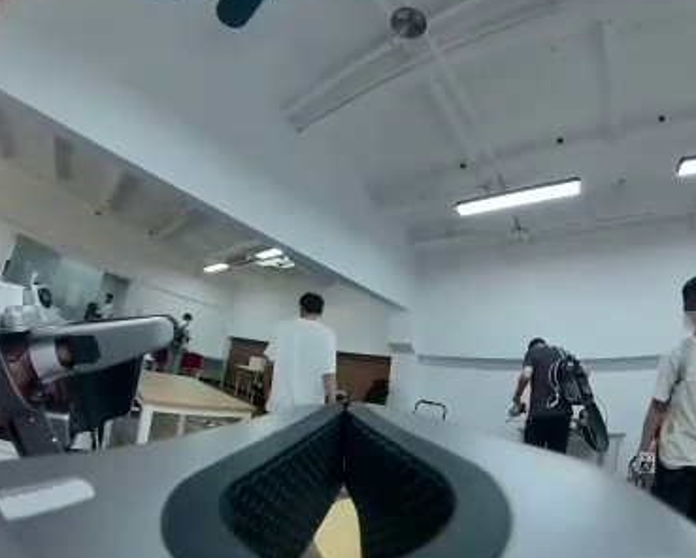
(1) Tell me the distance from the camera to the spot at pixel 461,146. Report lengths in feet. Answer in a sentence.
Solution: By my estimate, the spot at pixel 461,146 is 8.4 feet from the camera.
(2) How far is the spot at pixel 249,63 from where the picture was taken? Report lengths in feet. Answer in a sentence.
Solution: The z-distance from the camera to the spot at pixel 249,63 is 6.5 feet.
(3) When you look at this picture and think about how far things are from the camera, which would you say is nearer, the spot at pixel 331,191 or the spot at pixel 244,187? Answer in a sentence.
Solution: For the spot at pixel 331,191 versus the spot at pixel 244,187, closer to the camera is the spot at pixel 244,187.
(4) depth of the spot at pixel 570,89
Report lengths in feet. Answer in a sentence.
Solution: From where the picture was taken, the spot at pixel 570,89 is about 5.4 feet away.
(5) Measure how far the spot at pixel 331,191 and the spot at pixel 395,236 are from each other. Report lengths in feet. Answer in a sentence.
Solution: The spot at pixel 331,191 and the spot at pixel 395,236 are 4.0 feet apart.
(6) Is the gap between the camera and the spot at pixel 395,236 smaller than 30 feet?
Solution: yep
